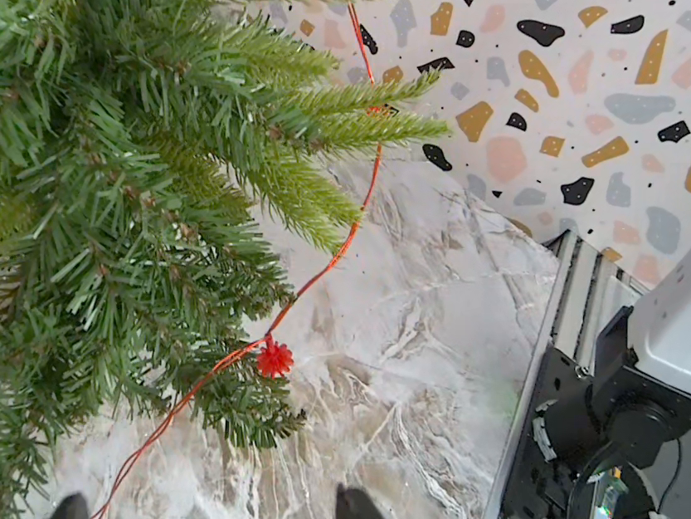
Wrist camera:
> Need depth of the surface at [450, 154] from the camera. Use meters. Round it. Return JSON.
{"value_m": 0.85}
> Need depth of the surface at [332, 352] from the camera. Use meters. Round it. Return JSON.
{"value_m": 0.54}
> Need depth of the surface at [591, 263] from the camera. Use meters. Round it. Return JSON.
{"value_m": 0.82}
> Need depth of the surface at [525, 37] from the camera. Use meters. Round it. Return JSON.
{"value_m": 0.73}
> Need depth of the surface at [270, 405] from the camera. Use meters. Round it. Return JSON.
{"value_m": 0.27}
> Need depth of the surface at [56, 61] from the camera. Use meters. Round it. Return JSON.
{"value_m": 0.17}
